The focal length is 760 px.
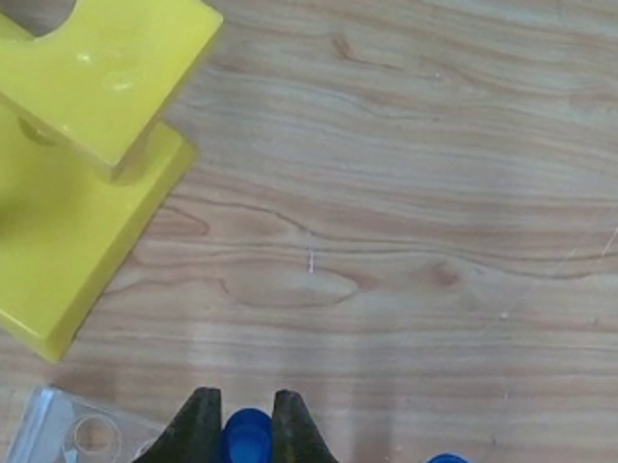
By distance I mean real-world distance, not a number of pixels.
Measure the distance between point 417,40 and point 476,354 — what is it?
0.359 feet

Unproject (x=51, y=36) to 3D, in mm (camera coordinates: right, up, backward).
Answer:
(-48, 37, -146)

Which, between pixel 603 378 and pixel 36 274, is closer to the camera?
pixel 36 274

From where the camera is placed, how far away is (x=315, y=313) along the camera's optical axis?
24.3 cm

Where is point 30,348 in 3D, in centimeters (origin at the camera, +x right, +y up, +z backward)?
(-8.2, -3.5, -21.9)

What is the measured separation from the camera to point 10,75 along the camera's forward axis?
0.467 ft

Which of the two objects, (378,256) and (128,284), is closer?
(128,284)

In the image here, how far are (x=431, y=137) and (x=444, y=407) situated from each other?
0.299 feet

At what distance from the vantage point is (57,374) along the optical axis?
0.220 metres

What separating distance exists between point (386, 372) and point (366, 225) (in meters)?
0.048

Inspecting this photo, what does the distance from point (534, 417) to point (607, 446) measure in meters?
0.029

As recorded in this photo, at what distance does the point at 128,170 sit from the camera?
0.219m

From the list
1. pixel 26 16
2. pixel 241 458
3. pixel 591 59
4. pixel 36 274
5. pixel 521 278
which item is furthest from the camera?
pixel 591 59

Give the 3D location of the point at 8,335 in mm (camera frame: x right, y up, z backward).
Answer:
(-88, -30, -219)

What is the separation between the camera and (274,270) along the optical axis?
0.242 m

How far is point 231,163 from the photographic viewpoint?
24.6 cm

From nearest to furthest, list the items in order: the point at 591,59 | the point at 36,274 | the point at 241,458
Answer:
1. the point at 241,458
2. the point at 36,274
3. the point at 591,59

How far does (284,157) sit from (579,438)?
0.139 metres

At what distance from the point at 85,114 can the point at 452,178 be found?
0.150 m

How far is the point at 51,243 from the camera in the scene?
21.3 cm

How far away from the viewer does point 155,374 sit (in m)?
0.227

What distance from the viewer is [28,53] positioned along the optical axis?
0.144 m

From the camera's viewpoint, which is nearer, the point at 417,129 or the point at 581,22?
the point at 417,129
